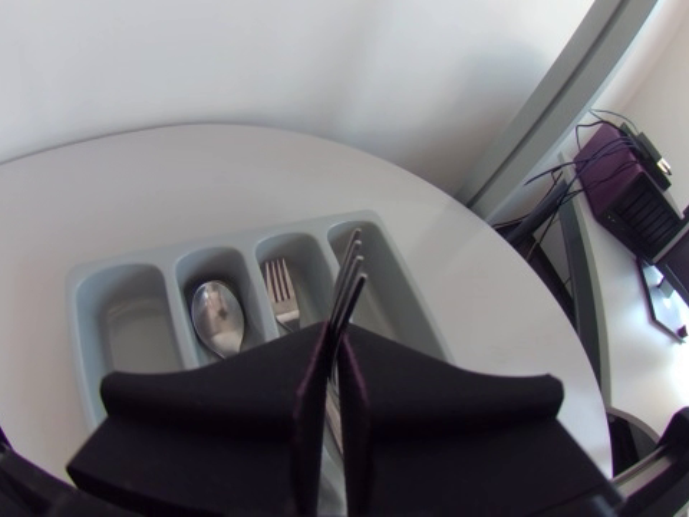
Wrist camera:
Give an estimate of the distance between pixel 177,277 and the spoon at 214,316. Answer: Approx. 1.8 inches
Give the depth of the spoon at 214,316 relative to the camera. Answer: Approx. 9.6 inches
Order pixel 500,371 and pixel 589,316 by distance to the camera: which is closest? Answer: Pixel 500,371
How far is pixel 500,371 away from pixel 139,267? Answer: Approx. 14.9 inches
What distance is pixel 177,277 from the camera at? Answer: Approx. 8.7 inches
